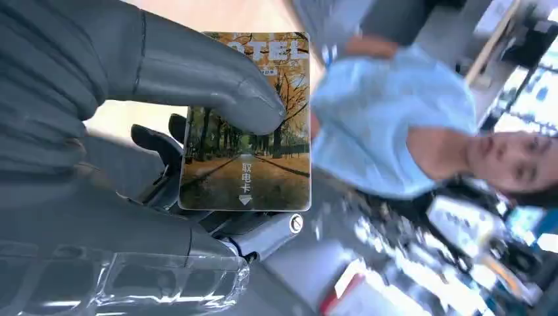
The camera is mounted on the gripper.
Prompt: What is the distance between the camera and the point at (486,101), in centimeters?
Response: ~247.9 cm

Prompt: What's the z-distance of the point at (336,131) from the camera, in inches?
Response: ~35.2 in

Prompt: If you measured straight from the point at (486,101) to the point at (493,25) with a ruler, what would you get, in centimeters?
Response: ~61.5 cm

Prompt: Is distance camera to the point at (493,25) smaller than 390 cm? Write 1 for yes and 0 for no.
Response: 1

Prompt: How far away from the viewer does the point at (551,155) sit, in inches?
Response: ~23.0 in

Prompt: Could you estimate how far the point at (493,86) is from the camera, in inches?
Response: ~96.3 in

